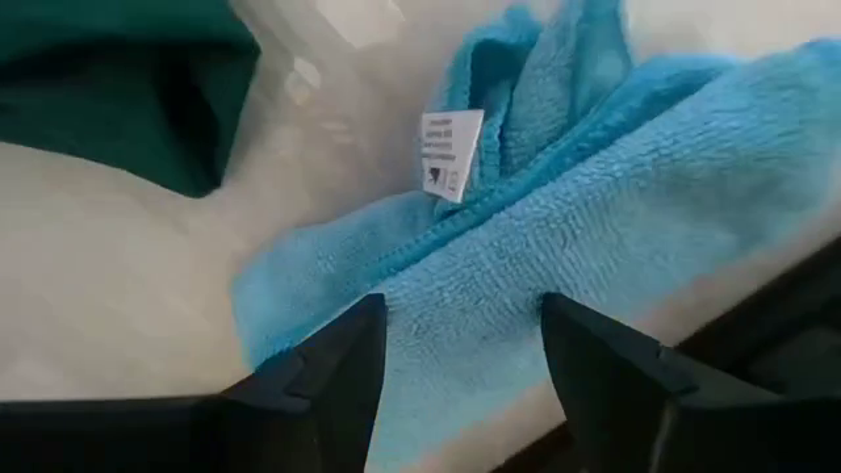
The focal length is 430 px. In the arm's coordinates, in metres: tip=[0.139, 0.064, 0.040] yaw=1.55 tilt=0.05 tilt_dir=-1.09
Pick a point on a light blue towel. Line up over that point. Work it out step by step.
Light blue towel: at (552, 263)
Going straight down, the gripper lands at: (464, 302)
Offset right in the image ≈ 0.023 m
Offset up in the image ≈ 0.009 m
Image right, in the arm's axes = (cos(yaw), sin(yaw)) = (cos(1.55), sin(1.55)) = (0.021, 1.000)
Image up, in the arm's axes = (-sin(yaw), cos(yaw)) = (-1.000, 0.021)
Move = offset right × image right + offset up × image up = 0.023 × (0.021, 1.000) + 0.009 × (-1.000, 0.021) = (-0.009, 0.023) m
Target = tip + move = (0.139, 0.064) + (-0.009, 0.023) = (0.130, 0.087) m
Distance to move = √((-0.009)² + 0.023²) = 0.025 m
Lined up before moving (within 0.02 m)? 0.025 ≥ 0.02, so no
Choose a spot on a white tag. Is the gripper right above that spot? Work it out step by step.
White tag: at (451, 138)
Going straight down, the gripper lands at: (464, 302)
Offset right in the image ≈ -0.005 m
Offset up in the image ≈ 0.040 m
Image right, in the arm's axes = (cos(yaw), sin(yaw)) = (cos(1.55), sin(1.55)) = (0.021, 1.000)
Image up, in the arm's axes = (-sin(yaw), cos(yaw)) = (-1.000, 0.021)
Move = offset right × image right + offset up × image up = -0.005 × (0.021, 1.000) + 0.040 × (-1.000, 0.021) = (-0.040, -0.004) m
Target = tip + move = (0.139, 0.064) + (-0.040, -0.004) = (0.099, 0.060) m
Distance to move = √((-0.040)² + (-0.004)²) = 0.040 m
Lined up (within 0.02 m)? 0.040 ≥ 0.02, so no
